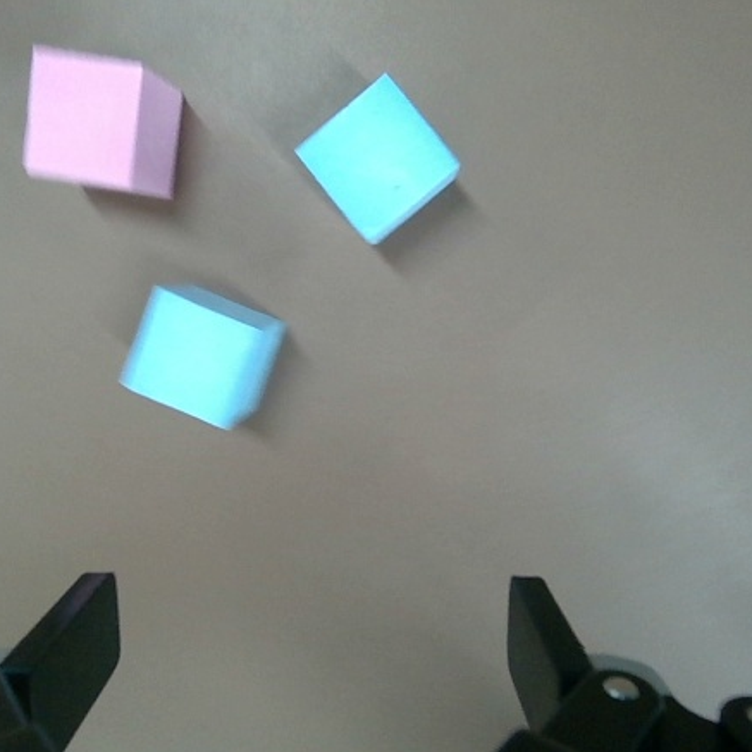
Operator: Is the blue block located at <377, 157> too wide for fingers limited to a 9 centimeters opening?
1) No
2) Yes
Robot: 1
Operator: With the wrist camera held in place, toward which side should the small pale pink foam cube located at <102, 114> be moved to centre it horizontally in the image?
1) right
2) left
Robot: 1
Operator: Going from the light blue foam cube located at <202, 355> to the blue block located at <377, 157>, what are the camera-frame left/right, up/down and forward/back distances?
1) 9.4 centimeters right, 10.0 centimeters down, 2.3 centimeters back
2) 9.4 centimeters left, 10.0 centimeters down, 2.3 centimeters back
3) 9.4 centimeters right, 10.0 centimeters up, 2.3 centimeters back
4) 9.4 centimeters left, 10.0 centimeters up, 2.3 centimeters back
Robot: 3
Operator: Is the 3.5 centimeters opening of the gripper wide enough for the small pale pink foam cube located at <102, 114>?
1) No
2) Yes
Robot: 1
